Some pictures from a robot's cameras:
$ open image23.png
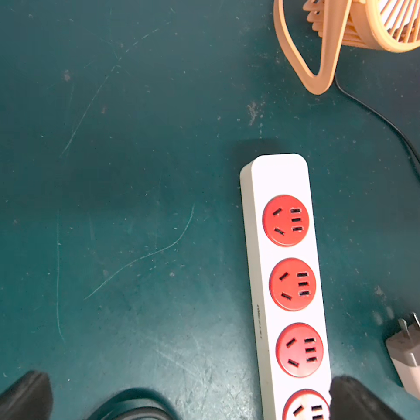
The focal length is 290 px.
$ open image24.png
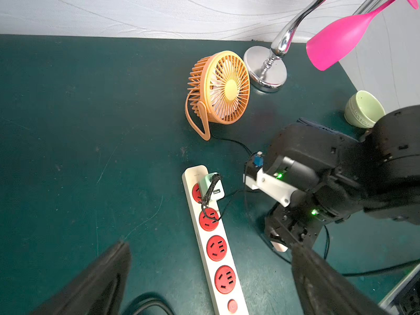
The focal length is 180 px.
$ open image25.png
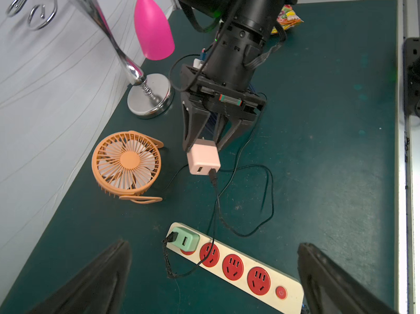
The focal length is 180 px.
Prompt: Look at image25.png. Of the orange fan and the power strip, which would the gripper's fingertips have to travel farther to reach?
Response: orange fan

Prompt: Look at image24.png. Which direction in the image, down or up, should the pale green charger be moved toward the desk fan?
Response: up

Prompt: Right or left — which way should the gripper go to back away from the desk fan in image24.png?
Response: left

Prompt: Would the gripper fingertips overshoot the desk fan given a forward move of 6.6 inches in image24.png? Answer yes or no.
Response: No

